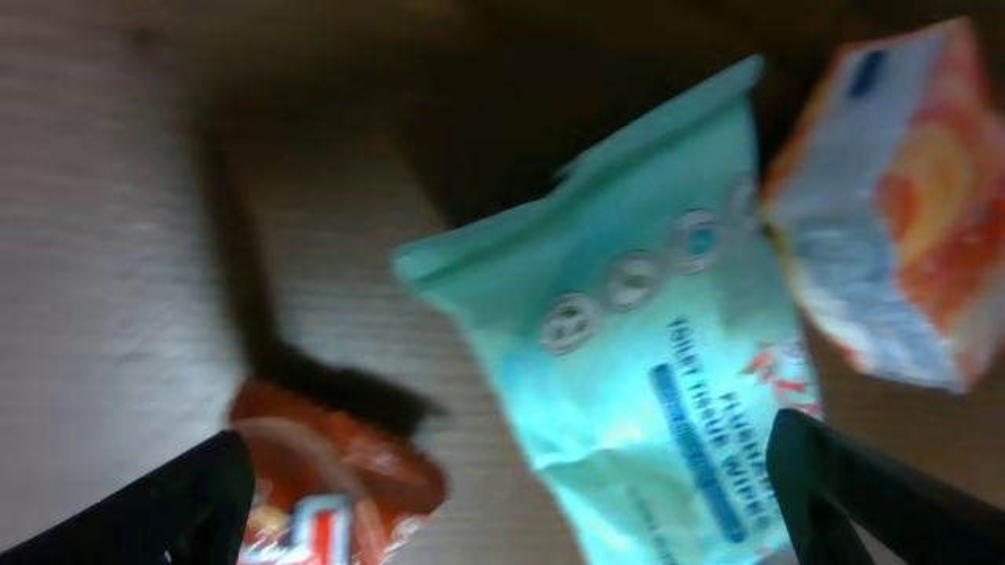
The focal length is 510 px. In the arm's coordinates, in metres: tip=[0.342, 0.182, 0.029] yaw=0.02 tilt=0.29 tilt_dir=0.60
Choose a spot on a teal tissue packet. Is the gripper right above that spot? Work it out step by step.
Teal tissue packet: at (660, 344)
Spot straight below the gripper: (461, 379)
Gap right in the picture ≈ 0.038 m
Gap up in the picture ≈ 0.016 m
Picture right, in the arm's axes = (cos(yaw), sin(yaw)) = (cos(0.02), sin(0.02)) = (1.000, 0.020)
Picture up, in the arm's axes = (-sin(yaw), cos(yaw)) = (-0.020, 1.000)
Move = gap right * picture right + gap up * picture up = 0.038 * (1.000, 0.020) + 0.016 * (-0.020, 1.000) = (0.038, 0.017) m
New position = tip + move = (0.342, 0.182) + (0.038, 0.017) = (0.380, 0.199) m
Distance to move = sqrt(0.038^2 + 0.017^2) = 0.042 m
Lined up (within 0.02 m)? 0.042 >= 0.02, so no
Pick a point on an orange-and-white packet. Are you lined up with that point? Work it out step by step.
Orange-and-white packet: at (888, 218)
Spot straight below the gripper: (461, 379)
Gap right in the picture ≈ 0.082 m
Gap up in the picture ≈ 0.043 m
Picture right, in the arm's axes = (cos(yaw), sin(yaw)) = (cos(0.02), sin(0.02)) = (1.000, 0.020)
Picture up, in the arm's axes = (-sin(yaw), cos(yaw)) = (-0.020, 1.000)
Move = gap right * picture right + gap up * picture up = 0.082 * (1.000, 0.020) + 0.043 * (-0.020, 1.000) = (0.081, 0.045) m
New position = tip + move = (0.342, 0.182) + (0.081, 0.045) = (0.423, 0.227) m
Distance to move = sqrt(0.081^2 + 0.045^2) = 0.093 m
Lined up (within 0.02 m)? 0.093 >= 0.02, so no
